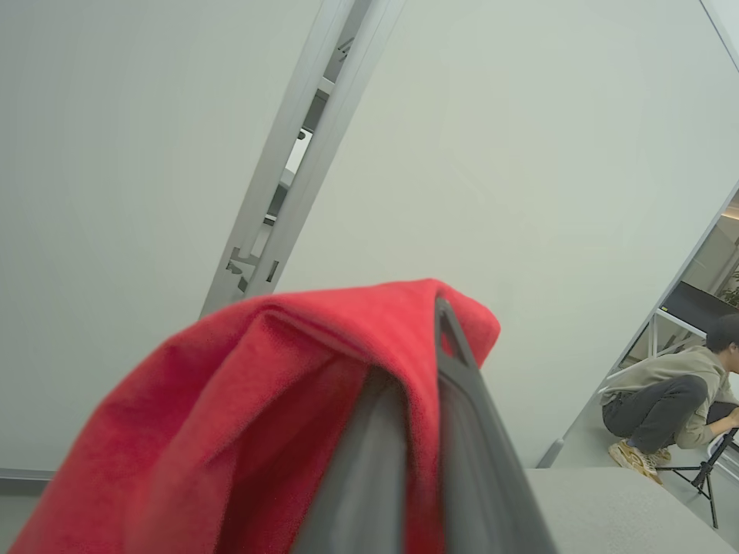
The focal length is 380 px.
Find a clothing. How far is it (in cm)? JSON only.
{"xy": [644, 414], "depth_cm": 173.3}
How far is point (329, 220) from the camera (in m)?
0.578
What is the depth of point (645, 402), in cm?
172.0
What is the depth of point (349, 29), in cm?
47.5
